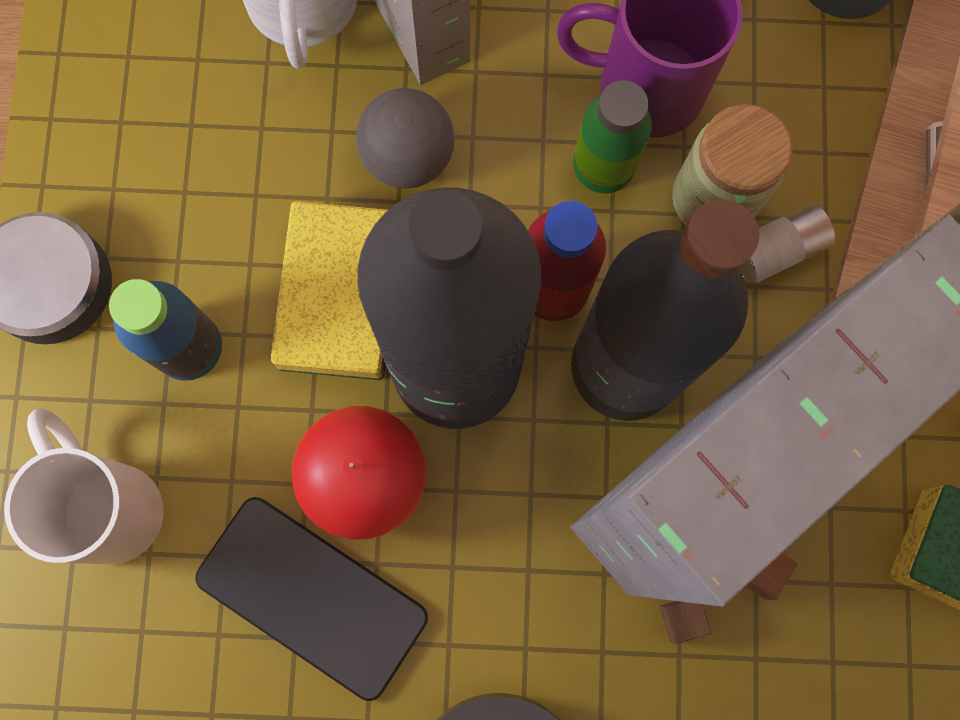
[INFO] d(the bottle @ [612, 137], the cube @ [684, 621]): 0.31 meters
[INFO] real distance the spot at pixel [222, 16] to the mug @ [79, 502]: 0.36 meters
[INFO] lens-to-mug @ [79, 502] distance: 0.74 meters
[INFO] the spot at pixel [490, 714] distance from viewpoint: 0.70 meters
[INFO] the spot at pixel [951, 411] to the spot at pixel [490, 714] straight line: 0.37 meters
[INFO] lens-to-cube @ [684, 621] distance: 0.71 meters
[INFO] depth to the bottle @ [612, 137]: 0.71 meters
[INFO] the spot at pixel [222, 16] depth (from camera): 0.81 meters
